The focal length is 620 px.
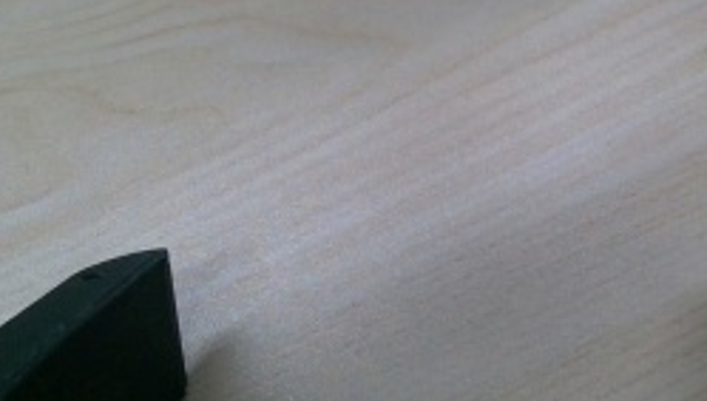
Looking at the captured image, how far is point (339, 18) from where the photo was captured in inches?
7.18

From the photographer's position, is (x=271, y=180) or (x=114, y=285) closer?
(x=114, y=285)

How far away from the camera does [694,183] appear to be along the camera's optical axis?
0.151m

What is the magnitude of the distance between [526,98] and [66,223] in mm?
121

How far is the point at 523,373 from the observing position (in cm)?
13.1

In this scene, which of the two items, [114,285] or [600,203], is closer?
[114,285]

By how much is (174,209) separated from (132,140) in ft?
0.081

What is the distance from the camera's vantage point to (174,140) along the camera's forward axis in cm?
16.8

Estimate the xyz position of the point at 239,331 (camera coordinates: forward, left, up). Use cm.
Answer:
(14.2, 2.5, -3.0)

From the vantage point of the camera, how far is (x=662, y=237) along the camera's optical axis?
0.476ft

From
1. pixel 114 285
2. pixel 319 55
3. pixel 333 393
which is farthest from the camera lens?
pixel 319 55

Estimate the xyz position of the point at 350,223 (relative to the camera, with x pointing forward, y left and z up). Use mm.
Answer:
(152, 0, -6)

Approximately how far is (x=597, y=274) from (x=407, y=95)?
6.9 cm

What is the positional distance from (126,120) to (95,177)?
0.059 ft

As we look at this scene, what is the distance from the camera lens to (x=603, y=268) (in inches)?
5.56

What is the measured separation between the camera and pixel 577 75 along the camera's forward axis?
167 mm

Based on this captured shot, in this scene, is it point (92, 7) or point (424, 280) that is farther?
point (92, 7)

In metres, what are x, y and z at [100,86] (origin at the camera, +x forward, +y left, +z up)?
(0.178, 0.068, 0.030)

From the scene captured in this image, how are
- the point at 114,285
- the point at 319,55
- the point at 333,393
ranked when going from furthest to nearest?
the point at 319,55
the point at 333,393
the point at 114,285

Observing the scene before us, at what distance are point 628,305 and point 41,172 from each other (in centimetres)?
14.9

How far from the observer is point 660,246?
144mm

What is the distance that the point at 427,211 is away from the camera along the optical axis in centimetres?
15.2
